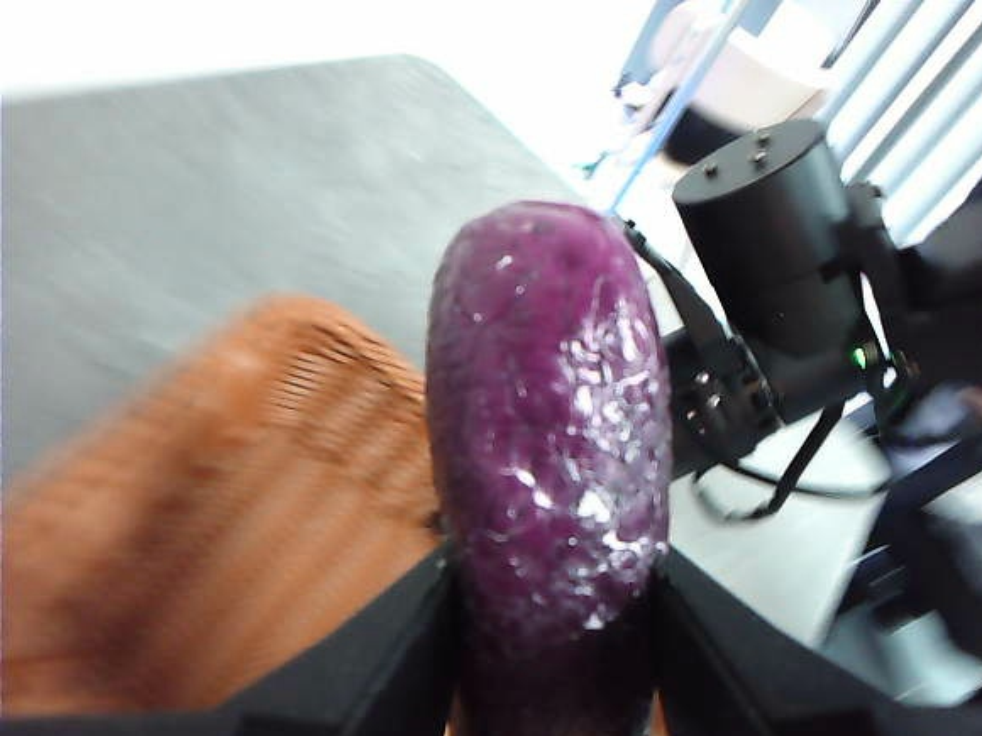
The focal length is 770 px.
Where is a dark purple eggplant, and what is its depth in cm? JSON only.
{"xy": [552, 423], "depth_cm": 10.1}
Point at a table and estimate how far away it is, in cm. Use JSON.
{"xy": [219, 220], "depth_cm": 63.8}
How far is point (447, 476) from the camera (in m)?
0.106
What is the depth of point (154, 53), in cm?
70.1
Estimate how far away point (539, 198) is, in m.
0.928
